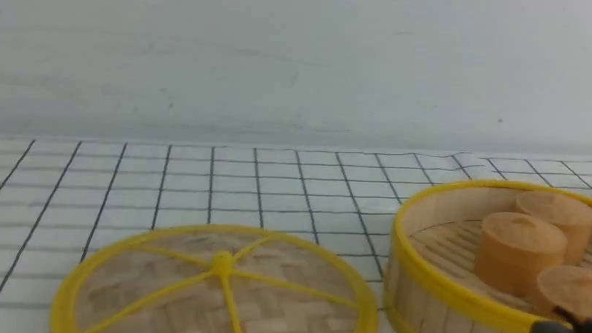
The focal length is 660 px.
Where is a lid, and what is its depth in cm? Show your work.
Location: (215, 324)
Endpoints: (51, 327), (377, 327)
Size in the image = 377 − 51 = 326 px
Real size ≈ 21.4 cm
Distance from the camera = focal length × real size / size in the image = 660 × 21.4 / 326 = 43.3 cm
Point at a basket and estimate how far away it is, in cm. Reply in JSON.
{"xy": [455, 325], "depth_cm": 42.7}
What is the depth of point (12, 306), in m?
0.464
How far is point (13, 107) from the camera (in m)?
0.765
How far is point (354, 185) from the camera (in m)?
0.706
